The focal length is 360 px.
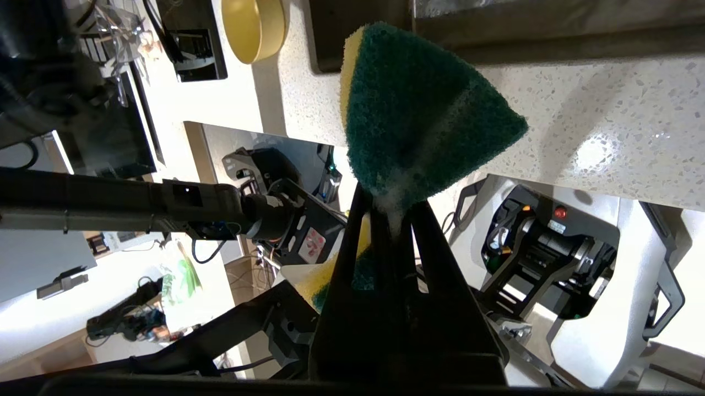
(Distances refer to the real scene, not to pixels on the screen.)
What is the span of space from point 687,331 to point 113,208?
54.29 inches

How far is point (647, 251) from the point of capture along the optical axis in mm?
796

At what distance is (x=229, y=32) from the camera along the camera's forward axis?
1.776ft

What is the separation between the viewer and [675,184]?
0.241m

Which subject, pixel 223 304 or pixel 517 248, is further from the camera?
pixel 223 304

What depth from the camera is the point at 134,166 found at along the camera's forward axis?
136.5 cm

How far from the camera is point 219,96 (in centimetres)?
74.4

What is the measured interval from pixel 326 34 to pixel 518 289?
80.5cm

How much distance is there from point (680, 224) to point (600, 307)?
32.3 cm

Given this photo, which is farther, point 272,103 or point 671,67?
point 272,103

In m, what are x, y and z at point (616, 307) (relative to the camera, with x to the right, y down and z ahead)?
(0.654, 0.275, 0.866)

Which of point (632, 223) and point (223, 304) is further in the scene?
point (223, 304)

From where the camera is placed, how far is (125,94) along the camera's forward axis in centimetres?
119.4

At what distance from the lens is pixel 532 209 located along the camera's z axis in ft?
3.261

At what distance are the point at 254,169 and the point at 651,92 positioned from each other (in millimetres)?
2068

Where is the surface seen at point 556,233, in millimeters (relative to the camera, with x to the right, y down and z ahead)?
(553, 100, 957)

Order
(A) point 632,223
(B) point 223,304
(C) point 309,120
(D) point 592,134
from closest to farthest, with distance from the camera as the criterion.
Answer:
1. (D) point 592,134
2. (C) point 309,120
3. (A) point 632,223
4. (B) point 223,304

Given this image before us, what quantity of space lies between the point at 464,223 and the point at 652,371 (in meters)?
0.689

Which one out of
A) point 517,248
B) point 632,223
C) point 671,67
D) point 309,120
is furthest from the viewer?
point 517,248

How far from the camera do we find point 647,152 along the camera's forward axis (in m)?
0.247

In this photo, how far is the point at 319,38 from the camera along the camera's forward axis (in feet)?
1.624

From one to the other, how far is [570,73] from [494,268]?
94.7 centimetres

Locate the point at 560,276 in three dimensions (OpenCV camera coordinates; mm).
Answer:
(562, 218, 951)
